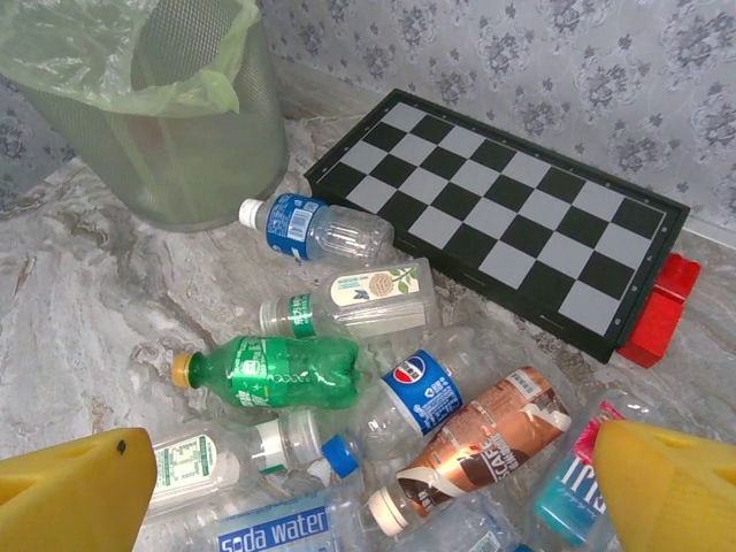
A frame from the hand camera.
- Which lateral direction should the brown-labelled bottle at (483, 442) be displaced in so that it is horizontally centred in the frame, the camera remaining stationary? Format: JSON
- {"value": "left"}
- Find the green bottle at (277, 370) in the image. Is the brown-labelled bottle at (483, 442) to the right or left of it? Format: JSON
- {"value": "right"}
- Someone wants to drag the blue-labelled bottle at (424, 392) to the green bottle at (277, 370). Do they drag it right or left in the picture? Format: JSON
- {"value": "left"}
